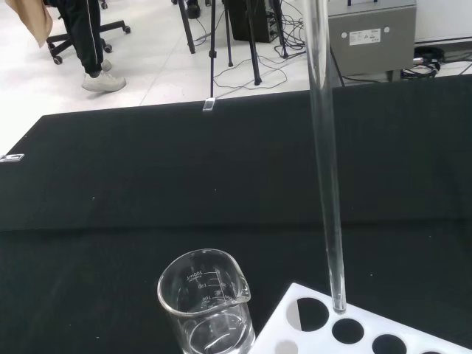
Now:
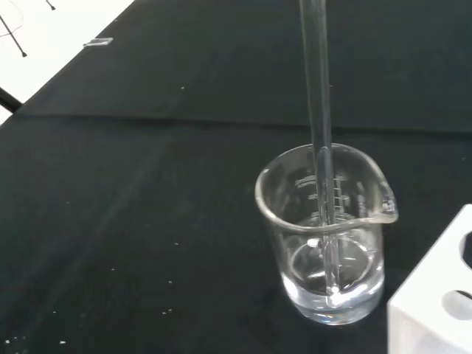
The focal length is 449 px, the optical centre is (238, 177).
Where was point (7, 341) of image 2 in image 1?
out of view
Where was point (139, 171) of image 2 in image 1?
[60, 277]
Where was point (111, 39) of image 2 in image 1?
[22, 155]
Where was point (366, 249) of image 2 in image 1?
[241, 319]
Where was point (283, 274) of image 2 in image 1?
[183, 350]
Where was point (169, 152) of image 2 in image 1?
[85, 257]
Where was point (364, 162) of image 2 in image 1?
[229, 261]
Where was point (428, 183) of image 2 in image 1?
[285, 263]
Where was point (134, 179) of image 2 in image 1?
[56, 285]
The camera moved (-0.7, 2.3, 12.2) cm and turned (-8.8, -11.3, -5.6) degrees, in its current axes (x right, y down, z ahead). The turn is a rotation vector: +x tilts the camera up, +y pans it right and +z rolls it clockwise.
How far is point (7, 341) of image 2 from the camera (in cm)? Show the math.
Same point in image 1: out of view, so can't triangulate
Estimated depth ≈ 33.1 cm
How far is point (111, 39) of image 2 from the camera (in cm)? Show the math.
Same point in image 1: (22, 155)
Lens distortion: small
With the camera's turn undone = (22, 155) rotated by (8.8, 11.3, 5.6) degrees = (126, 73)
Parallax in y = 73 − 39 = 34 px
Pixels from centre = 73 − 177 = -104 px
Depth = (focal length × move down − pixels from centre × move ahead) ÷ parallax = (449 × 2.3 − (-104) × 12.2) ÷ 34 = (1032.7 − (-1268.8)) ÷ 34 = 2301.5 ÷ 34 = 67.7 cm
